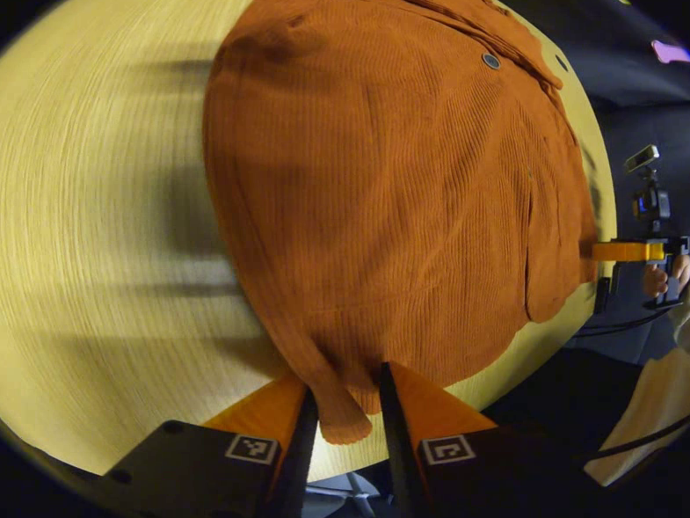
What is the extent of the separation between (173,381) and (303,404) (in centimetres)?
7.1

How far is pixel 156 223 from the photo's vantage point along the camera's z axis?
0.099 metres

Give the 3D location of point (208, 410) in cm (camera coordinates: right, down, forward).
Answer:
(-7.4, 9.2, 11.8)

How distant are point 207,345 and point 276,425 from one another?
0.191 feet

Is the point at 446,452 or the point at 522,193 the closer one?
the point at 446,452

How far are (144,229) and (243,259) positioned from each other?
1.88 inches

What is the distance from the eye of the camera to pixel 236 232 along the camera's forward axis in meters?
0.110

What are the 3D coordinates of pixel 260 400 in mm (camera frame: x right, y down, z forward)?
(-34, 63, 94)

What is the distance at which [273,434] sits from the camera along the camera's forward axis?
7.3 cm

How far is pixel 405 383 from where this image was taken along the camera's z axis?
108mm

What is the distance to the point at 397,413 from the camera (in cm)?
9.0

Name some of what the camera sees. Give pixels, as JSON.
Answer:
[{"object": "orange corduroy garment", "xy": [384, 195]}, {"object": "dark button", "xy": [490, 60]}, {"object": "pale wooden table", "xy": [77, 240]}]

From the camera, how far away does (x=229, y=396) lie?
12.2 cm

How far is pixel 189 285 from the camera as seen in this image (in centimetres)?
10.9

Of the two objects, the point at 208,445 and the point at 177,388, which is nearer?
the point at 208,445

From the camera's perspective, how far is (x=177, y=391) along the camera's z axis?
0.110m

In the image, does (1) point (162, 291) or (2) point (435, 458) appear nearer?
(2) point (435, 458)
